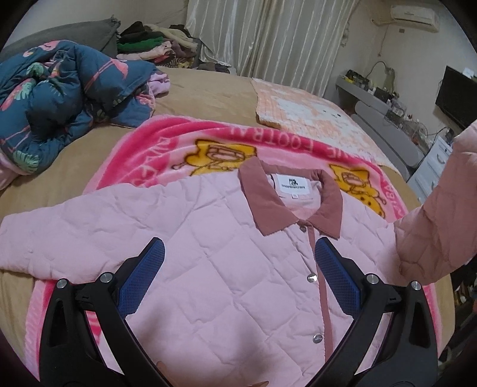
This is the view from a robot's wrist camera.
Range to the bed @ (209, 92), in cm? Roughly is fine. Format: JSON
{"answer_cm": 86}

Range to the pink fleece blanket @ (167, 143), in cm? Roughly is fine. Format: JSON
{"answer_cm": 44}

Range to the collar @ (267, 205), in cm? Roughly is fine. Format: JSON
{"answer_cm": 32}

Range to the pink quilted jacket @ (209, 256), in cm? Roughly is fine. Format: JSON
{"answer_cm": 25}

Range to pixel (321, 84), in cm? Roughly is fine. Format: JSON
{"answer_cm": 217}

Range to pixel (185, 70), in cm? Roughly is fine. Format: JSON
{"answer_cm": 122}

